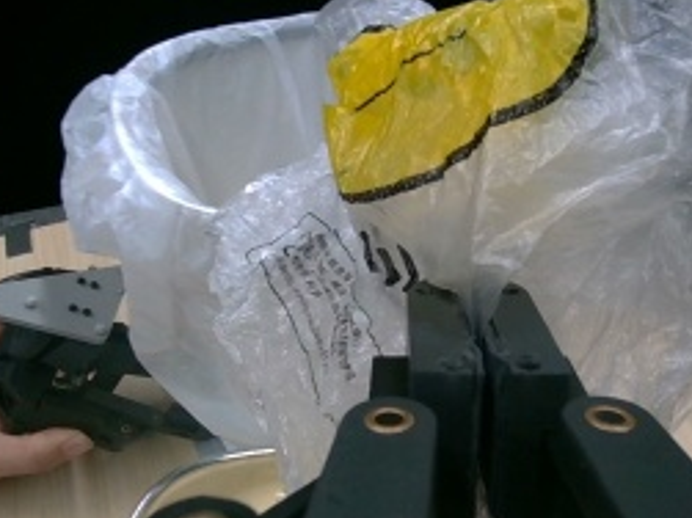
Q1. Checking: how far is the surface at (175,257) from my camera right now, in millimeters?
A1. 250 millimeters

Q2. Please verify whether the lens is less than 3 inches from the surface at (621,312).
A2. no

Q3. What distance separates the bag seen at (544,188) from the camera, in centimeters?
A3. 9.4 centimeters

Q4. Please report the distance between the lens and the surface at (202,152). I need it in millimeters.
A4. 382 millimeters

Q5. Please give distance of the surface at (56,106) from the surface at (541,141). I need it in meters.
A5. 1.317 meters

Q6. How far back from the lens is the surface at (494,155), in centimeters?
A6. 9.4 centimeters

